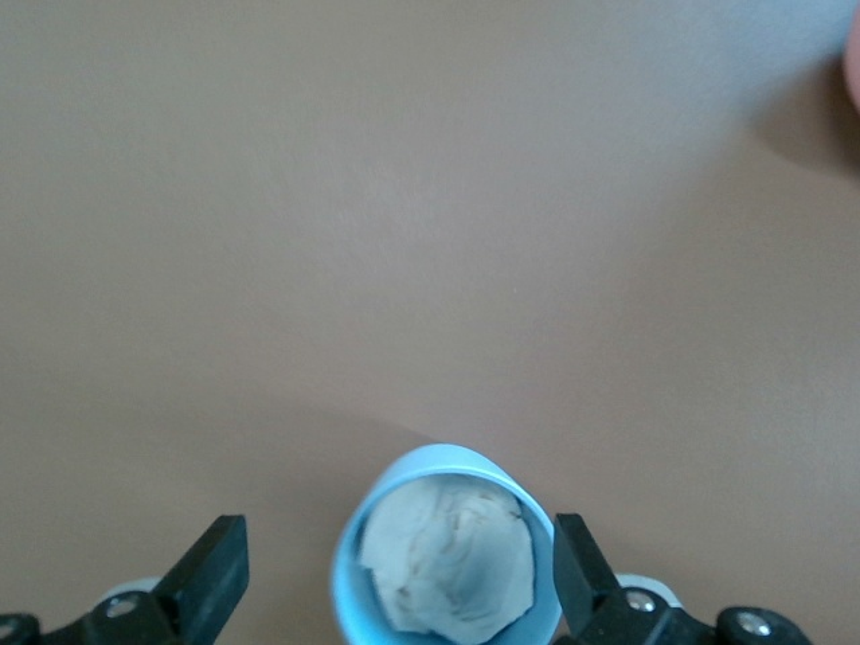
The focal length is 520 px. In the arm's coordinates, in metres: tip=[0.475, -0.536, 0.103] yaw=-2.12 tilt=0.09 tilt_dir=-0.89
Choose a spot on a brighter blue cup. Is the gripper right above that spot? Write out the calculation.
Brighter blue cup: at (359, 614)
Spot straight below the gripper: (403, 500)
Error right in the image ≈ -0.017 m
Error up in the image ≈ -0.041 m
Image right, in the arm's axes = (cos(yaw), sin(yaw)) = (cos(-2.12), sin(-2.12)) = (-0.522, -0.853)
Image up, in the arm's axes = (-sin(yaw), cos(yaw)) = (0.853, -0.522)
Move = error right × image right + error up × image up = -0.017 × (-0.522, -0.853) + (-0.041) × (0.853, -0.522) = (-0.026, 0.036) m
Target = tip + move = (0.475, -0.536) + (-0.026, 0.036) = (0.449, -0.500) m
Length of the move = √((-0.026)² + 0.036²) = 0.044 m
Lined up (within 0.02 m)? 0.044 ≥ 0.02, so no
